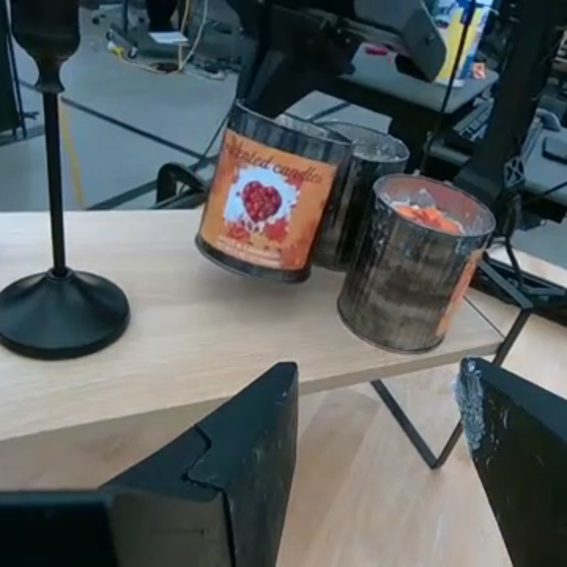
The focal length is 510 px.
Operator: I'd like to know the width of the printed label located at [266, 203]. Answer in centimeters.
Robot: 6.7 centimeters
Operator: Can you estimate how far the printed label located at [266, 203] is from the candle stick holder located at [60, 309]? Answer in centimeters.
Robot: 12.3 centimeters
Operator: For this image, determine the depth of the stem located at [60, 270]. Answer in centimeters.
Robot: 26.1 centimeters
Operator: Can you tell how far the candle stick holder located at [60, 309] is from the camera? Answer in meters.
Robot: 0.261 meters
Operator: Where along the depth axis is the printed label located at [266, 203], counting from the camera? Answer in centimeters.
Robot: 29.4 centimeters
